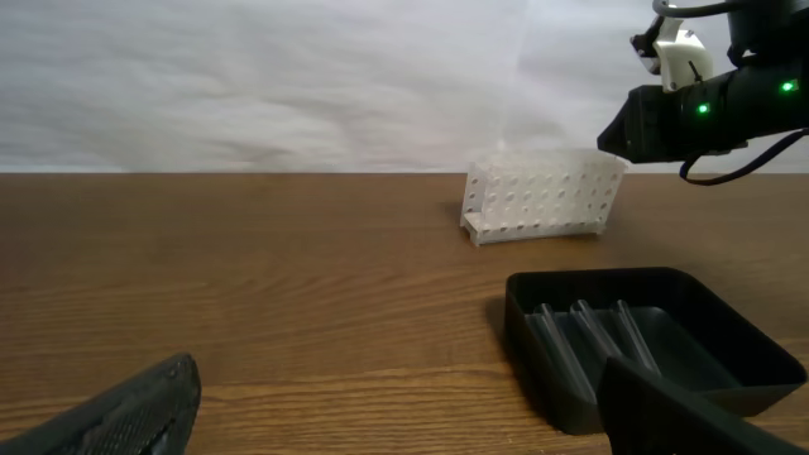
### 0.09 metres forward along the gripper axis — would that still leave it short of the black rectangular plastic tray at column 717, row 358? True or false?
true

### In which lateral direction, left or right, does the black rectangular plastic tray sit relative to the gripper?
right

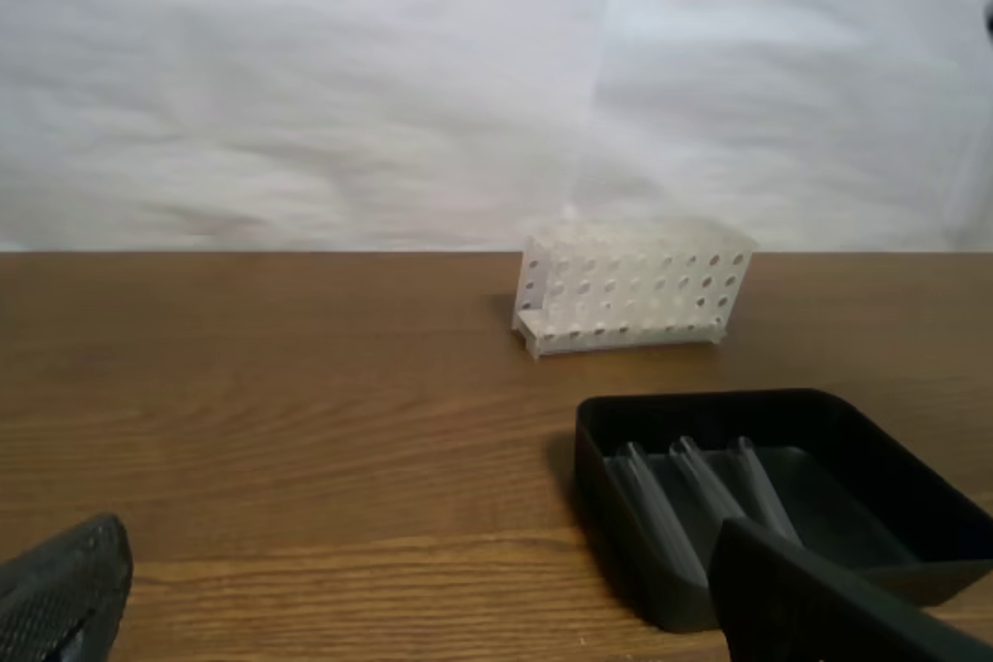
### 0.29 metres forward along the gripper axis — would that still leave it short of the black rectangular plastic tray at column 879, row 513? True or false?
false

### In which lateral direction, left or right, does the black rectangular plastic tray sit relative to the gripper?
right

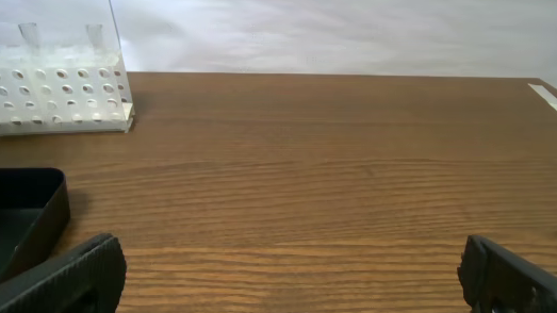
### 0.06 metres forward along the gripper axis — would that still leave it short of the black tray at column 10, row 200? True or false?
true

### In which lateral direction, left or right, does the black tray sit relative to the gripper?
left

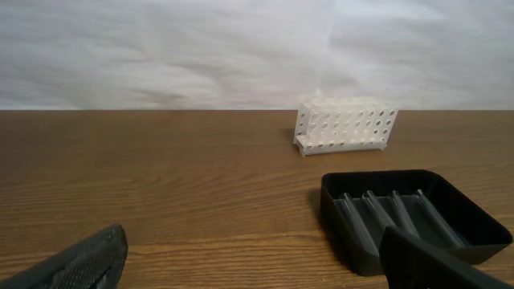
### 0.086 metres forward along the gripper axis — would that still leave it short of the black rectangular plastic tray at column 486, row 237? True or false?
true

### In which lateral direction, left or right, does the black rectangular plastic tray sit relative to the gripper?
right

